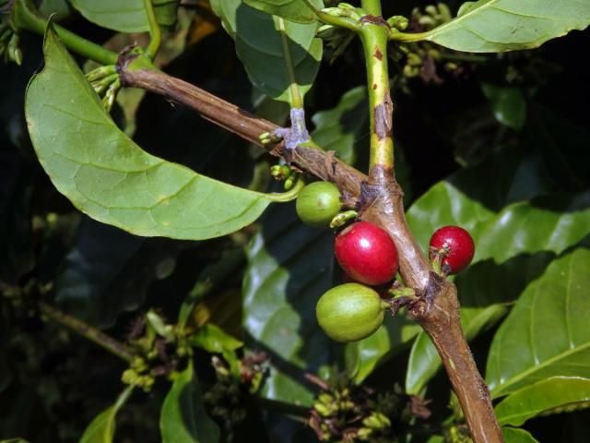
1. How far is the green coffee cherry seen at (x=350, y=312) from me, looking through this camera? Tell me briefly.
Maybe 9.3 inches.
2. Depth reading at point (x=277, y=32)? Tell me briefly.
About 11.1 inches.
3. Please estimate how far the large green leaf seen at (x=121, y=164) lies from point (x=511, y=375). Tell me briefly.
Roughly 4.8 inches.
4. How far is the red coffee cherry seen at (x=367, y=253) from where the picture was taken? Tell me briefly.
The red coffee cherry seen at (x=367, y=253) sits about 9.3 inches away.
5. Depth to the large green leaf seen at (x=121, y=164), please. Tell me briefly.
10.5 inches or so.
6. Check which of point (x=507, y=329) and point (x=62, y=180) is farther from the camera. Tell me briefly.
Point (x=507, y=329) is farther.
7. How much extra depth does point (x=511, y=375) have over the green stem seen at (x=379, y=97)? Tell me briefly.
I'd say 2.4 inches.
